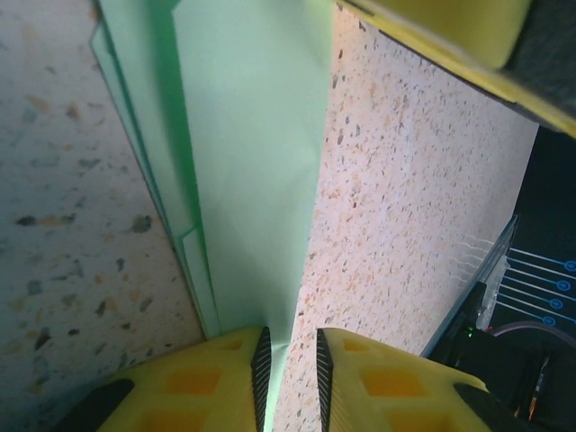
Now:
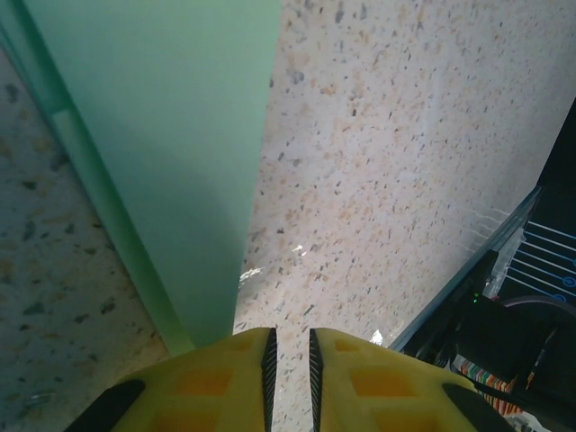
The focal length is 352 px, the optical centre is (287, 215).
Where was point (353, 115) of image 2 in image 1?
[354, 207]
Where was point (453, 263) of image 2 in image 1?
[445, 302]
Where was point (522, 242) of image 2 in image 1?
[507, 268]
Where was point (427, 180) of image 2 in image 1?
[417, 239]
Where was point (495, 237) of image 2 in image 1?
[483, 267]
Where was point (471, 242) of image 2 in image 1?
[459, 280]
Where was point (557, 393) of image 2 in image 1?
[559, 423]
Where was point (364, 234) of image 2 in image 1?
[367, 298]
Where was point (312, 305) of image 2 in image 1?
hidden
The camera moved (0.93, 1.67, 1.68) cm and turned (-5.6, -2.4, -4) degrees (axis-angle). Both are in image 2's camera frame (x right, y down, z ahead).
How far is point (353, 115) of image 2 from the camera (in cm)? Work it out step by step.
In image 1: (354, 207)
Lens distortion: small
Without the rotation = (354, 207) rotated by (5.6, 2.4, 4) degrees = (372, 177)
Shift in y = 177 - 115 = 62 px
Pixels from centre = 177 - 215 = -38 px
Depth = (focal length × move down - pixels from centre × move ahead) / shift = (352 × 1.67 - (-38) × 1.68) / 62 = (587.84 - (-63.84)) / 62 = 651.68 / 62 = 10.5 cm
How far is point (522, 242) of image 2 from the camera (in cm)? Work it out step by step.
In image 1: (507, 268)
Lens distortion: small
Without the rotation = (507, 268) rotated by (5.6, 2.4, 4) degrees = (522, 250)
Shift in y = 250 - 242 = 8 px, too small to triangulate
Estimated depth ≈ 57.8 cm
